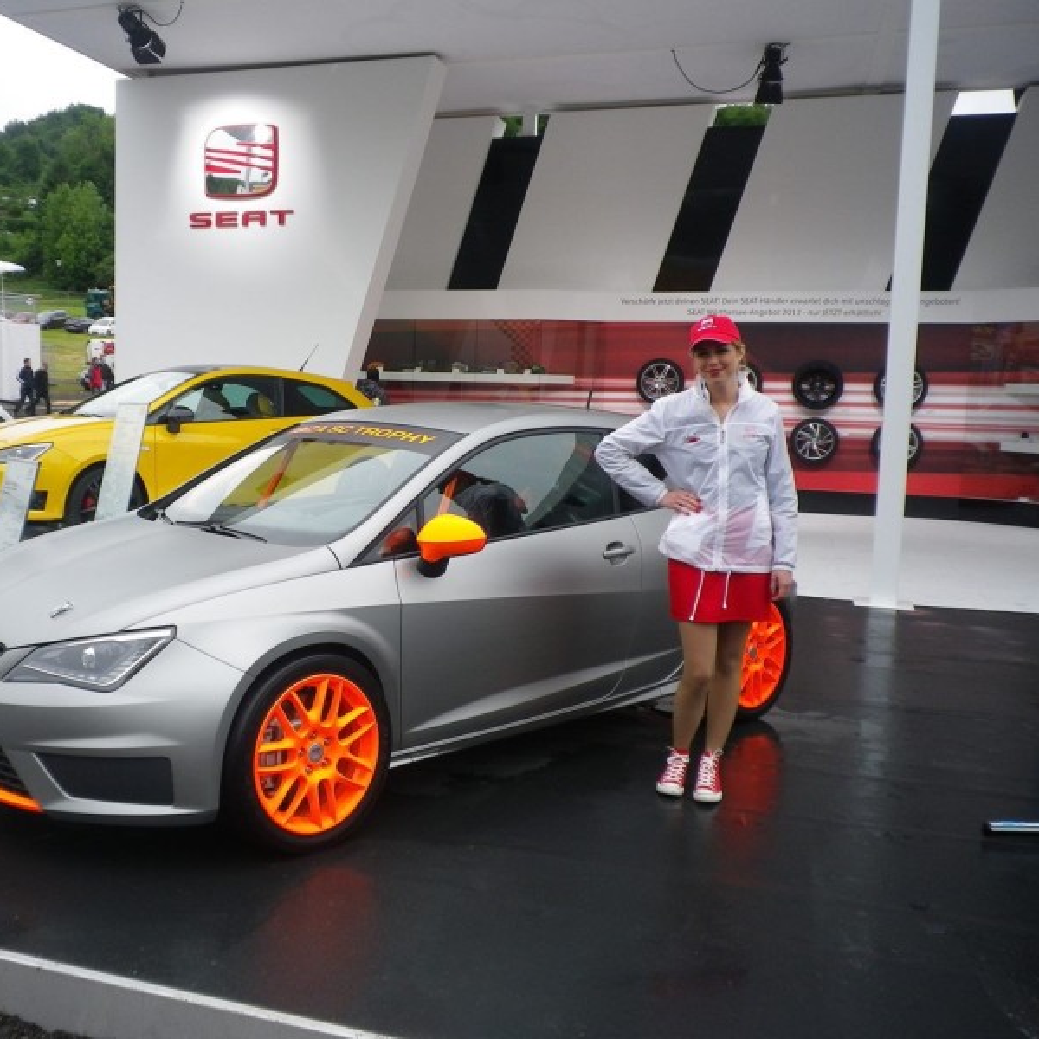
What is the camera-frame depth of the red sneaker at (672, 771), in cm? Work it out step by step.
Opposite edges: (676, 750), (668, 797)
Actual size parallel to the image plane: about 17.8 cm
Size in the image = sqrt((676 - 668)^2 + (797 - 750)^2) = 48 px
Focal length: about 1120 px
Distance from the camera = focal length * actual size / size in the image = 1120 * 17.8 / 48 = 415.3 cm
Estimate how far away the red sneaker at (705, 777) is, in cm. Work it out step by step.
Opposite edges: (707, 751), (707, 804)
Actual size parallel to the image plane: about 19.4 cm
Size in the image = 804 - 751 = 53 px
Distance from the camera = focal length * actual size / size in the image = 1120 * 19.4 / 53 = 410.0 cm
